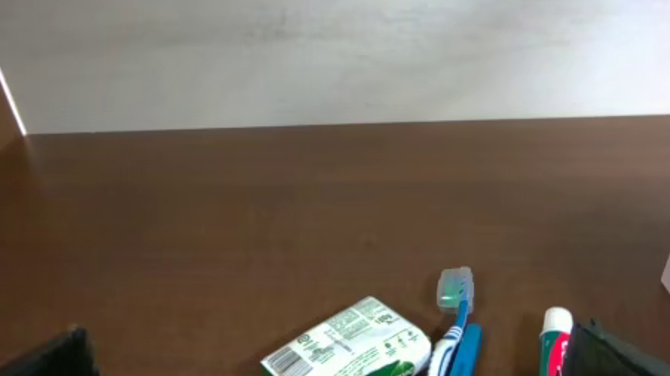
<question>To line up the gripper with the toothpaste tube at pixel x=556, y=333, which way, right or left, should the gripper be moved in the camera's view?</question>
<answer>Right</answer>
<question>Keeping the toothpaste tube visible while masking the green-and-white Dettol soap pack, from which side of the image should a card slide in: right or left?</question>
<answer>Left</answer>
